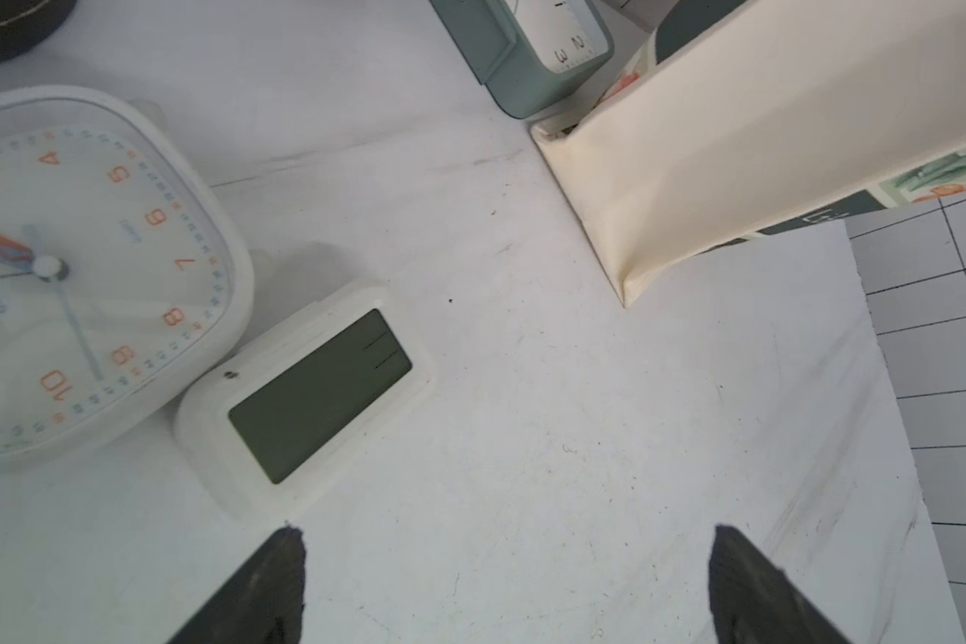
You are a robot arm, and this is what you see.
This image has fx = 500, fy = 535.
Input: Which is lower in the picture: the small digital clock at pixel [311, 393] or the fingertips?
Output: the fingertips
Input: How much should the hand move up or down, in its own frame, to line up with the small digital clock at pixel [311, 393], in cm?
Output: 3.1 down
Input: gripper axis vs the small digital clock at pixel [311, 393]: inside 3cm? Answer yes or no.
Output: no
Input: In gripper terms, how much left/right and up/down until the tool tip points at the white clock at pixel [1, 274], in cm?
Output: 13.5 to the left and 2.5 up
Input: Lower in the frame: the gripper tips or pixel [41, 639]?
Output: pixel [41, 639]
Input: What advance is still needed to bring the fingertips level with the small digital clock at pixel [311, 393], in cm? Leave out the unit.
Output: 7.9
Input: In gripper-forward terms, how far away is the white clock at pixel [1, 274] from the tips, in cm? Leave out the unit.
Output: 5.8
